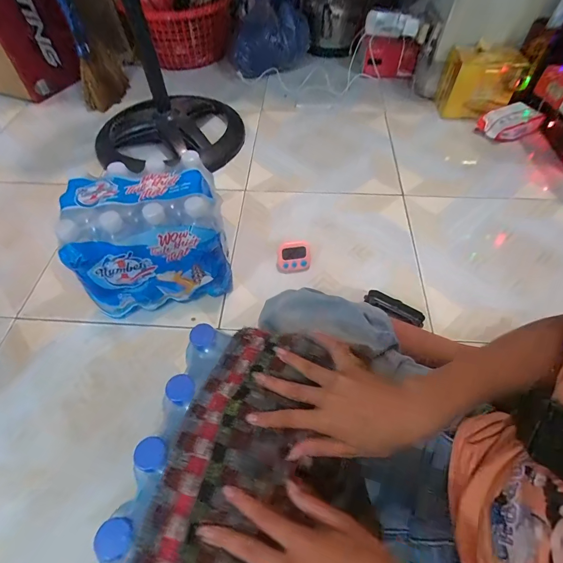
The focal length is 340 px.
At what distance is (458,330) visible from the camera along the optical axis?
0.643 metres

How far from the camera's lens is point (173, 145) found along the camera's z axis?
932 mm

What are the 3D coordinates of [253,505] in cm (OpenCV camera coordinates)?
(-2.3, 18.6, 28.0)

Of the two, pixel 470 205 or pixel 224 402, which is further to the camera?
pixel 470 205

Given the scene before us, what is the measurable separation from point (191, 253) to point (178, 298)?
122 mm

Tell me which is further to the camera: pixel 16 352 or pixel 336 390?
pixel 16 352

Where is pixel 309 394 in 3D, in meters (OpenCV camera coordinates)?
(0.027, 0.109, 0.327)

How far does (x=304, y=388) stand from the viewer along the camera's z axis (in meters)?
0.335

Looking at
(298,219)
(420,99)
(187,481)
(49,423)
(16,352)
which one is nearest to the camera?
(187,481)

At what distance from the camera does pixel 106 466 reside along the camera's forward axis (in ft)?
1.660

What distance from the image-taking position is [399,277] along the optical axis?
0.692m

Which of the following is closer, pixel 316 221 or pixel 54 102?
pixel 316 221

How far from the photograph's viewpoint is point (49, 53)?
1107 mm

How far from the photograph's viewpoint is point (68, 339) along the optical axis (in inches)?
24.57

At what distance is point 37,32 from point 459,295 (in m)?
1.438

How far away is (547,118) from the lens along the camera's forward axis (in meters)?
0.926

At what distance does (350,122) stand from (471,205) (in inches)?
18.23

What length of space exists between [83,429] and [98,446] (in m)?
0.041

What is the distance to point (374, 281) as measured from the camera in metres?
0.692

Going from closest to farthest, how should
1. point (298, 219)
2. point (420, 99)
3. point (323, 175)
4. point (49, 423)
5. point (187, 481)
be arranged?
point (187, 481)
point (49, 423)
point (298, 219)
point (323, 175)
point (420, 99)

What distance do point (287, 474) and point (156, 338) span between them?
15.95 inches

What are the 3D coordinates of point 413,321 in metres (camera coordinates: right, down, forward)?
(0.244, 0.073, 0.624)

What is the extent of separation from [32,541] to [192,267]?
439mm
